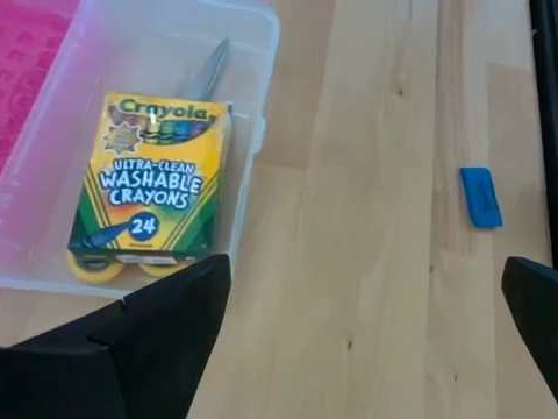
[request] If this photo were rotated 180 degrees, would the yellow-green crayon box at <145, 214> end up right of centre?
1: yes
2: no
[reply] 1
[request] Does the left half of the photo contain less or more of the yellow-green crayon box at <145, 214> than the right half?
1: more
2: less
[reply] 1
